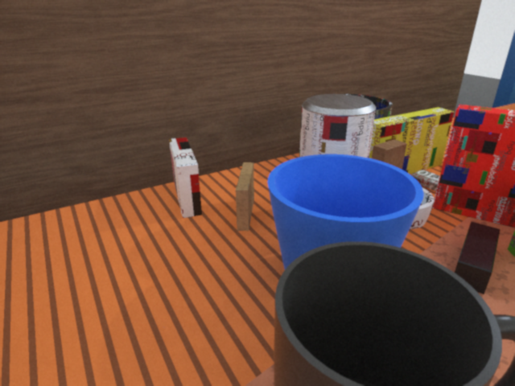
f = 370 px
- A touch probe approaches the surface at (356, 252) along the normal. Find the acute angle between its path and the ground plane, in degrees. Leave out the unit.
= 0
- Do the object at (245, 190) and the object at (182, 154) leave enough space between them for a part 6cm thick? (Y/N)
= N.
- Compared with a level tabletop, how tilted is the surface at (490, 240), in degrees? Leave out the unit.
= 0
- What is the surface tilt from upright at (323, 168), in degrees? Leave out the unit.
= 9
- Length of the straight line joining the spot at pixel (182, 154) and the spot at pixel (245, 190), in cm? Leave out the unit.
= 9
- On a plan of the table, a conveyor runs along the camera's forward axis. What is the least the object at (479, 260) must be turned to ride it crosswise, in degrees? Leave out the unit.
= 56
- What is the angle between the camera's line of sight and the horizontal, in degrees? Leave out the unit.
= 28
